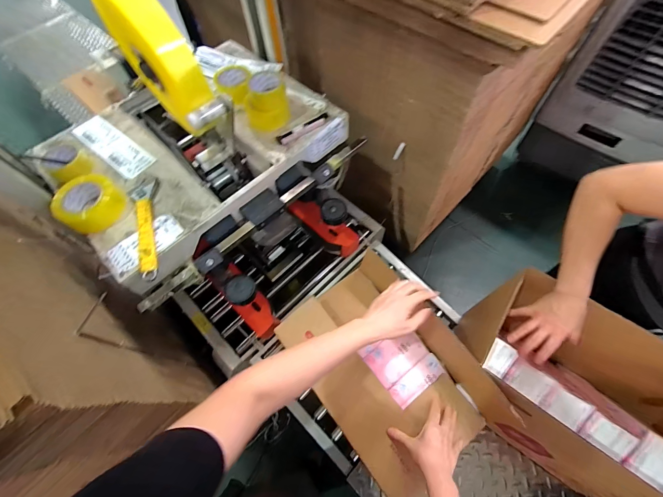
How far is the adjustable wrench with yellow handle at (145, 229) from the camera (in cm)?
67.9
